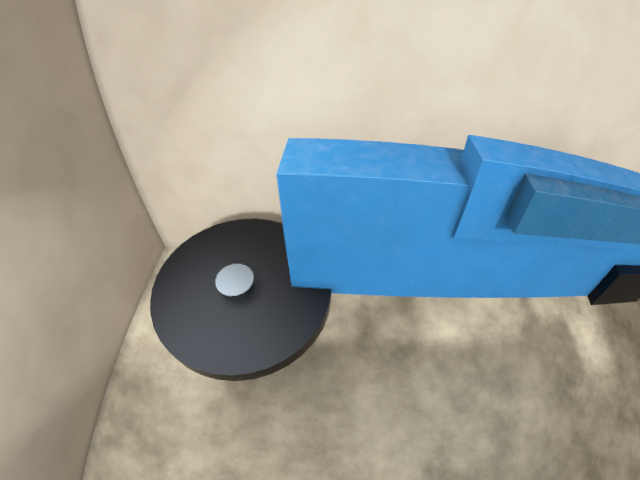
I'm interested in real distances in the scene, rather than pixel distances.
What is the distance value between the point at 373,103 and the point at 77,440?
6.383 ft

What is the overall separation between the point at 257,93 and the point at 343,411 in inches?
52.98

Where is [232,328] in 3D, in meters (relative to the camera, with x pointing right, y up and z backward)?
(-0.284, -0.287, -0.968)

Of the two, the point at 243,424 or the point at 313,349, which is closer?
the point at 243,424

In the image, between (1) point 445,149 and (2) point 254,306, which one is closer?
(1) point 445,149

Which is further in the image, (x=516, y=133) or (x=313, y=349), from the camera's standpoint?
(x=313, y=349)

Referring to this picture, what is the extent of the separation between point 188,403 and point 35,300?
797 mm

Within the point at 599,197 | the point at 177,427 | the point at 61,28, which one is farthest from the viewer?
the point at 177,427

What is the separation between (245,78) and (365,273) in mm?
841

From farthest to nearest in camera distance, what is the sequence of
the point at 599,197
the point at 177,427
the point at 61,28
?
1. the point at 177,427
2. the point at 61,28
3. the point at 599,197

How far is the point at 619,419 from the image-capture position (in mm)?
947

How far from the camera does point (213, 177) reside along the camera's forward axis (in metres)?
1.432

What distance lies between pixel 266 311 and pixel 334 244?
1.086 ft

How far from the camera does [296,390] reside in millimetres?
1273

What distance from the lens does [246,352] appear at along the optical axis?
91.2 centimetres

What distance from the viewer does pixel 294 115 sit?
3.853ft

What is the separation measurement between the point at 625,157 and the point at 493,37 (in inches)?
40.47

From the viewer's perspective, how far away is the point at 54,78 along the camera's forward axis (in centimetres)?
79.6

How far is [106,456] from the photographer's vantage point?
3.192ft

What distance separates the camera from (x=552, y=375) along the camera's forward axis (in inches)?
47.71

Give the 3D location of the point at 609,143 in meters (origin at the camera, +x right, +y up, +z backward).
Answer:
(1.406, 0.469, -1.016)

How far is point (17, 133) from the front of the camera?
0.685m

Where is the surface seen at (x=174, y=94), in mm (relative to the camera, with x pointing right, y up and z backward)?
(-604, 604, -1114)
